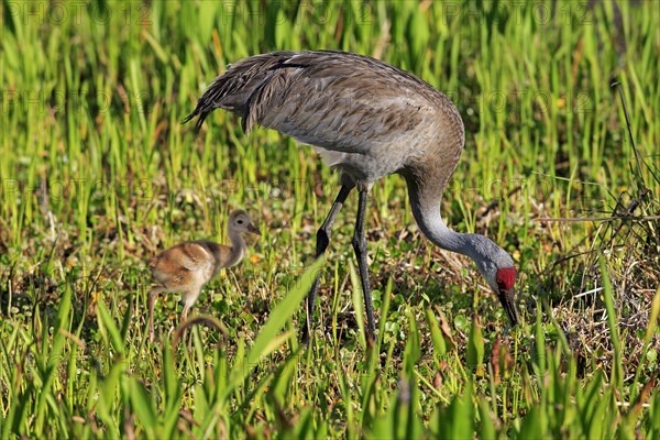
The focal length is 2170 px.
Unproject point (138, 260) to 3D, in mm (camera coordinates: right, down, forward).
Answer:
(-1020, 213, 11555)

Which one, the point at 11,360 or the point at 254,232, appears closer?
the point at 11,360

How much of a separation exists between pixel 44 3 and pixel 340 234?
566cm

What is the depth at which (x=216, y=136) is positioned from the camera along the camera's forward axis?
45.4 ft

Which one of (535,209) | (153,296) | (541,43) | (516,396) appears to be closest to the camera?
(516,396)

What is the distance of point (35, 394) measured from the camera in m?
7.18

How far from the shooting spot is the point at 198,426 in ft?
20.3

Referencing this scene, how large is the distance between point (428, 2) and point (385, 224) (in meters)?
3.29

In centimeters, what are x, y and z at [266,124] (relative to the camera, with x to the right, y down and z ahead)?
(-30, -44, 1015)

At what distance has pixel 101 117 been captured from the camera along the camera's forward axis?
14359mm

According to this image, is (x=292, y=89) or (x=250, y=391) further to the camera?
(x=292, y=89)

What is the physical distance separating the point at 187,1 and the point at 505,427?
7082 mm

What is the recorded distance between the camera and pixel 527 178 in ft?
40.7

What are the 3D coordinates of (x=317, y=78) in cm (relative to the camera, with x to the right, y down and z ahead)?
(-6, -65, 1008)

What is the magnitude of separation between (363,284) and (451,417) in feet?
14.6

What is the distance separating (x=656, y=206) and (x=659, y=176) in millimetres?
933

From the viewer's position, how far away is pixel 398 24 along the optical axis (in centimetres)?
1410

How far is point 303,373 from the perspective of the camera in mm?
8555

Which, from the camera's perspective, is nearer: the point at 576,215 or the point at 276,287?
the point at 276,287

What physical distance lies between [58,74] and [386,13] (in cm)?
233

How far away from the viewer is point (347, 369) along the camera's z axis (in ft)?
28.3

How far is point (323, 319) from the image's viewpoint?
9.95 metres

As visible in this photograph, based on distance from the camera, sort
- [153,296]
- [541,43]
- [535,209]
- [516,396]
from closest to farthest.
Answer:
[516,396]
[153,296]
[535,209]
[541,43]
